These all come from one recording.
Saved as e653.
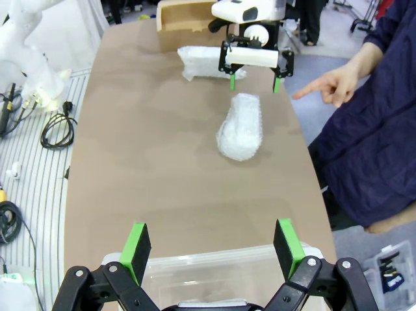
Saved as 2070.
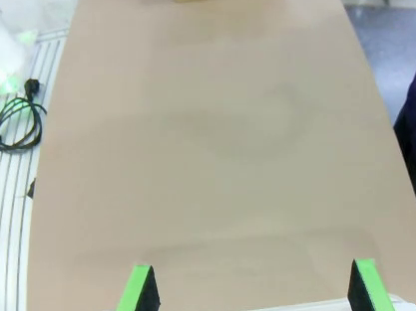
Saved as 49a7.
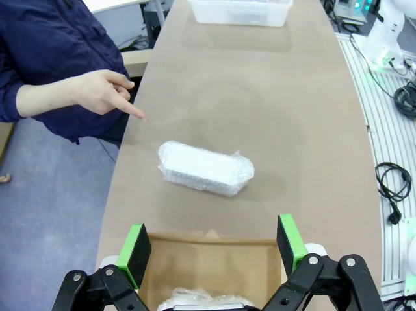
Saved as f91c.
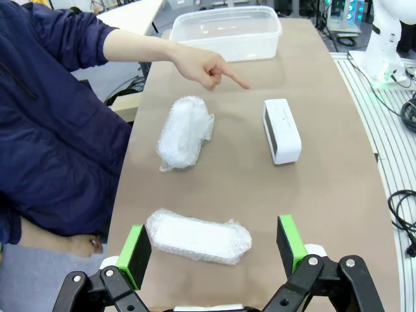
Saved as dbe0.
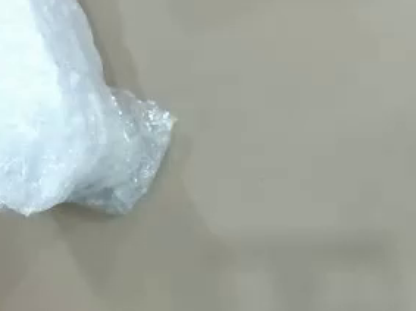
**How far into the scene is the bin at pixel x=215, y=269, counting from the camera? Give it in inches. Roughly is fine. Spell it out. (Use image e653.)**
seventeen inches

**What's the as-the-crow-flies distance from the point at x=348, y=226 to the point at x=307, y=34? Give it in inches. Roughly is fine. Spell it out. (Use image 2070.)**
fifteen inches

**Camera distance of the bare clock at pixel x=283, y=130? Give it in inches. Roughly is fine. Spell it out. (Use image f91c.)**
seventeen inches

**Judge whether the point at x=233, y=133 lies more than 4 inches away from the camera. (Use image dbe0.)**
yes

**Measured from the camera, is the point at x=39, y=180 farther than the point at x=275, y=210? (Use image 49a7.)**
yes

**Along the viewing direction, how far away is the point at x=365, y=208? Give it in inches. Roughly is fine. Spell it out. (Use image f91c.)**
sixteen inches

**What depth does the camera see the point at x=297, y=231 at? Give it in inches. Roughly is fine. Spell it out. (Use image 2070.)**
nineteen inches

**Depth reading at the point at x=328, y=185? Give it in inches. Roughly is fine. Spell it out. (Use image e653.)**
twenty-six inches

